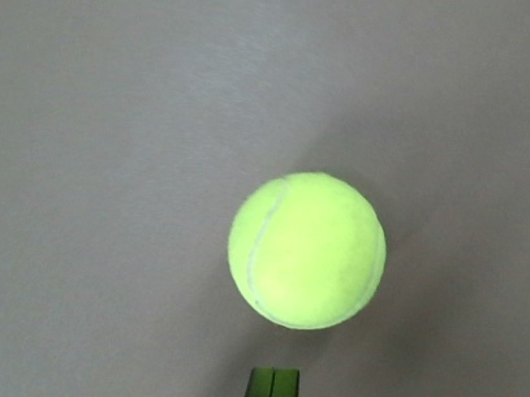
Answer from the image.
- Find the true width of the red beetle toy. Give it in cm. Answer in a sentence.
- I can't find the red beetle toy in this picture.
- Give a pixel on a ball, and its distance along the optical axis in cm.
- (306,250), 17.1 cm
